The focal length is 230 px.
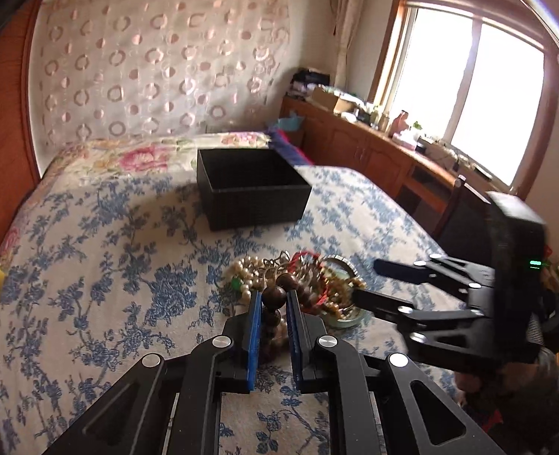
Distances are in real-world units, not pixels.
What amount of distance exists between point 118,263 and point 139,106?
196.5cm

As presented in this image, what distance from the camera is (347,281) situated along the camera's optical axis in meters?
0.236

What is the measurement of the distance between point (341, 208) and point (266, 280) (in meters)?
0.220

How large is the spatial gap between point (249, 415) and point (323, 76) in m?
2.419

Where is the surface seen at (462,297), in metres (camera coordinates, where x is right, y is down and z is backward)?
(0.165, 0.059, -0.151)

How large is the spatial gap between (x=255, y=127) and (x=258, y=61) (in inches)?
27.37

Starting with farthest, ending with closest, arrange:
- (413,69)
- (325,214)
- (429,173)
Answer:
(413,69) → (429,173) → (325,214)

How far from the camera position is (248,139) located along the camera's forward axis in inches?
54.47

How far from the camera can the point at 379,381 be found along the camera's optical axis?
6.0 cm

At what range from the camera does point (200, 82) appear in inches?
64.70

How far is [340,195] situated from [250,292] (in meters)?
0.278

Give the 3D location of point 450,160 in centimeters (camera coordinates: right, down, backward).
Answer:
(116.2, -47.1, -120.0)

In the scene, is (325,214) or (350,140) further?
(350,140)

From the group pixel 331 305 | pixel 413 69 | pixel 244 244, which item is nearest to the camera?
pixel 331 305

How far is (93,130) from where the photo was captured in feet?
4.470

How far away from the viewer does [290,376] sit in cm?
15.8

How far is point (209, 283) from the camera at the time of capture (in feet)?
0.700

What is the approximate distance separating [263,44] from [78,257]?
2.230 meters

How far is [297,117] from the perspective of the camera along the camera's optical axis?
1.883m

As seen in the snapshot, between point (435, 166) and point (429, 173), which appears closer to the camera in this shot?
point (429, 173)

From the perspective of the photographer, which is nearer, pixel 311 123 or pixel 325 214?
pixel 325 214

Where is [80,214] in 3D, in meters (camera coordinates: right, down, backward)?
(-0.283, -0.023, -0.236)

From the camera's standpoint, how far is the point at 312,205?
1.192 feet
